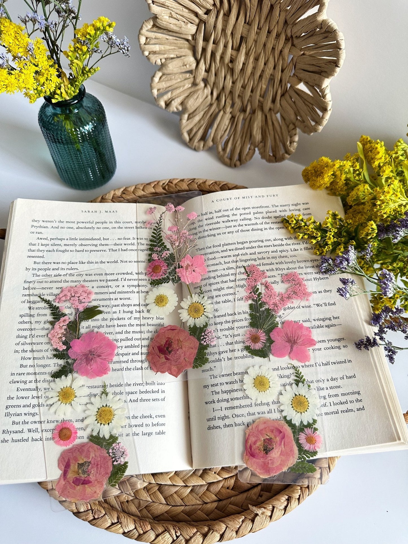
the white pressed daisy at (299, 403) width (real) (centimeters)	3.0
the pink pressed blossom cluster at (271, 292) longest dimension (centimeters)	5.2
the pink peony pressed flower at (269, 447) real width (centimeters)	4.1
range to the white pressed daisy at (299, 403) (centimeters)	40.8
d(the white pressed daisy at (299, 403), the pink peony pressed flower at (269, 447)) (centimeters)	3.9
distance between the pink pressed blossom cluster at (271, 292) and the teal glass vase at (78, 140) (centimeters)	21.1
